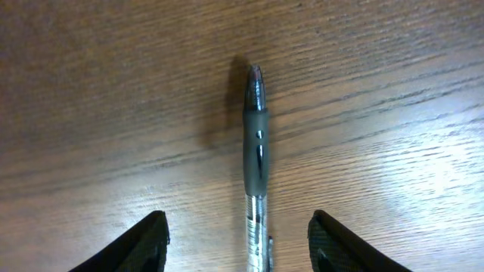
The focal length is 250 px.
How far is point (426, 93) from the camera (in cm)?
10.5
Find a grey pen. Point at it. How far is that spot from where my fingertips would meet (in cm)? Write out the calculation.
Where the fingertips would meet: pixel (240, 223), depth ≈ 9.5 cm
Grey pen: pixel (255, 113), depth ≈ 9.9 cm
Forward = object depth − fingertip depth = 9.9 − 9.5 = 0.4 cm
Right of the fingertips ≈ 0.6 cm
Down from the fingertips ≈ -4.3 cm
Total distance = √(forward² + right² + down²) = √(0.4² + 0.6² + (-4.3)²) = 4.4 cm
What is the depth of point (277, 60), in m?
0.101
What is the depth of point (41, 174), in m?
0.122
